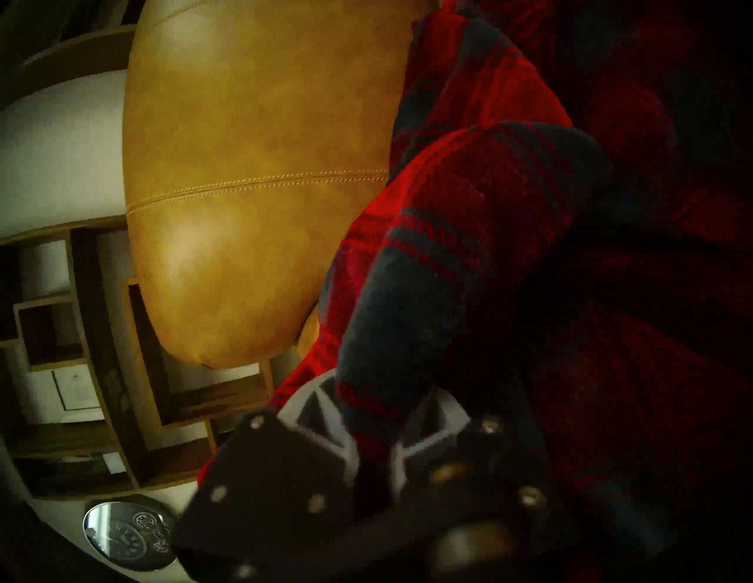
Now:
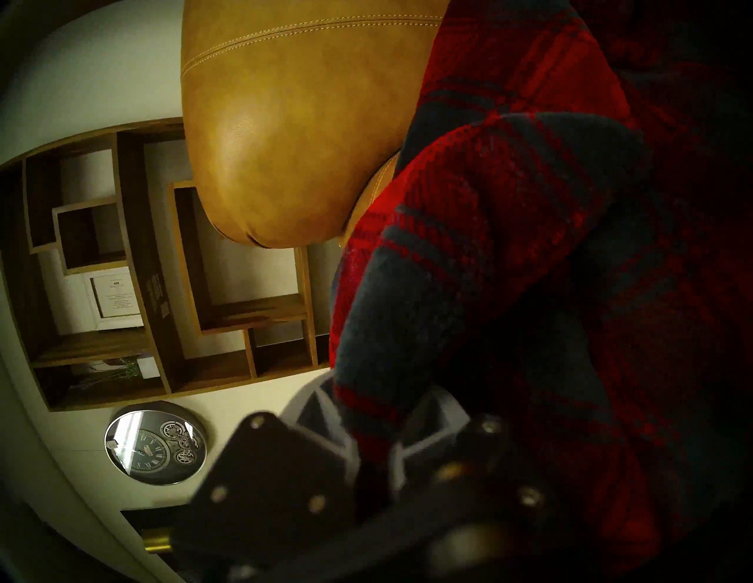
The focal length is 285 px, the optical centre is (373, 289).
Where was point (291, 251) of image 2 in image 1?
hidden
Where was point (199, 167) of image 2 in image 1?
[150, 303]
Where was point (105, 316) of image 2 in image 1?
[68, 409]
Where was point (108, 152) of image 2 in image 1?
[62, 243]
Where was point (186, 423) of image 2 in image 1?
[158, 514]
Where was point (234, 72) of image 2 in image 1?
[176, 224]
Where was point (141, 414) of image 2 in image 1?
[113, 505]
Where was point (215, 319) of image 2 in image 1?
[175, 411]
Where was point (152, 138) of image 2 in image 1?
[105, 230]
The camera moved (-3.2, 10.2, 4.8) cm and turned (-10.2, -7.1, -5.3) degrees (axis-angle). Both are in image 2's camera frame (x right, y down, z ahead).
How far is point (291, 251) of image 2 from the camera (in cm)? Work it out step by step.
In image 1: hidden, so can't triangulate
Depth by eye ~ 145.3 cm
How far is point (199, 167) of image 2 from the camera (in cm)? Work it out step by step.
In image 1: (150, 303)
Lens distortion: too large to triangulate
Depth by eye ~ 40.6 cm
